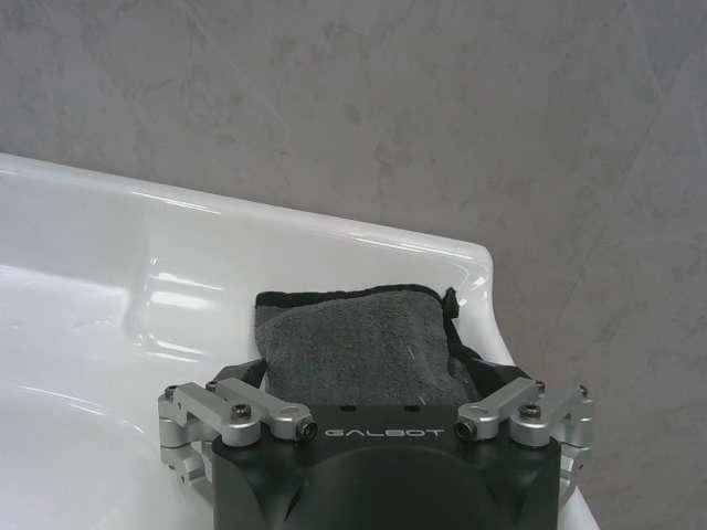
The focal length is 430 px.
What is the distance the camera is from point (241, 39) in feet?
0.777

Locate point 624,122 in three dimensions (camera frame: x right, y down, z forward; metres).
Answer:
(0.167, -0.088, 0.255)

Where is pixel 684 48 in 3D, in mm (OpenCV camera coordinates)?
(189, -123, 238)

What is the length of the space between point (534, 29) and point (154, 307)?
0.264 m

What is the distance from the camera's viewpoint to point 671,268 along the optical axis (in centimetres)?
29.9

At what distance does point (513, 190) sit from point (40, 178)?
0.953ft

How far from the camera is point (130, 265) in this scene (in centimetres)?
25.9

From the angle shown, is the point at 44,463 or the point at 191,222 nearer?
the point at 44,463

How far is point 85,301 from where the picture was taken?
25.6 centimetres

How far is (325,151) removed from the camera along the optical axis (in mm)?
264

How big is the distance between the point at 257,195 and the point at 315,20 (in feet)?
0.351

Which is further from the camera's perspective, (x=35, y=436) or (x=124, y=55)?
(x=124, y=55)

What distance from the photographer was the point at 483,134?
0.259 m

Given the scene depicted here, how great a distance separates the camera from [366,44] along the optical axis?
0.238m

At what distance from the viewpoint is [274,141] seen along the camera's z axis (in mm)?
262

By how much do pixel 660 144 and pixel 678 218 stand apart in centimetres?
5.6

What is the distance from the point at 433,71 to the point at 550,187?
106 mm

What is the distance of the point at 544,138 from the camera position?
260mm

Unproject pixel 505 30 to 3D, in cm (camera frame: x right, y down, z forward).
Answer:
(8.7, -13.1, 23.4)

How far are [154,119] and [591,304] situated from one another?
0.322 meters

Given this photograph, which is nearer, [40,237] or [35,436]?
[35,436]
